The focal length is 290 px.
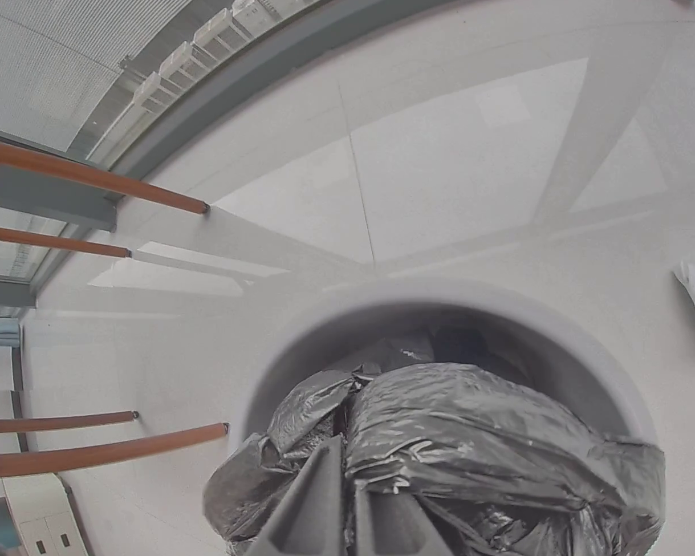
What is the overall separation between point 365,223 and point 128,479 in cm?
97.0

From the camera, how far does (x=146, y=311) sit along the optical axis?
24.61 inches

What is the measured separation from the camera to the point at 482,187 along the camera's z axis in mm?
340

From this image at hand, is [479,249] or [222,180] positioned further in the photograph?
[222,180]

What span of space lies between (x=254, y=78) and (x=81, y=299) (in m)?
0.996

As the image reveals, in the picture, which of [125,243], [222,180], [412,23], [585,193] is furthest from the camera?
[125,243]

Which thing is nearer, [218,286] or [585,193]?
[585,193]

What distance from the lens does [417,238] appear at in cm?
36.9

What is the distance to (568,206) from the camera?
0.963 ft

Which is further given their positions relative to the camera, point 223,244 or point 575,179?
point 223,244

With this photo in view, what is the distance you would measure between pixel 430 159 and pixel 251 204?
0.308m

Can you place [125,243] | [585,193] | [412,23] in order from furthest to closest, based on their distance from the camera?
[125,243] → [412,23] → [585,193]

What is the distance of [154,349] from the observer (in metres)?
0.596

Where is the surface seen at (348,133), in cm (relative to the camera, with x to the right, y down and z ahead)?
(0.2, -22.3, 43.3)

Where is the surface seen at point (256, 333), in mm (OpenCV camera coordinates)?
(-147, 89, 462)

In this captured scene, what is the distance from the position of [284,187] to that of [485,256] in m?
0.326

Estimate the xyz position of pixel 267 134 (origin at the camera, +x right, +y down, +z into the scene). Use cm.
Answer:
(-14.9, -26.7, 51.0)

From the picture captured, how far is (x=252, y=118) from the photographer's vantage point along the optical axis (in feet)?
1.753

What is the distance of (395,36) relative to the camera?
0.420 m

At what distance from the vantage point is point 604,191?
0.900ft

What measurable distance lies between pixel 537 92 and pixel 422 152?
0.599ft

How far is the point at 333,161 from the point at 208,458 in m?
0.584

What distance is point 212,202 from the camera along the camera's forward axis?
0.551 metres
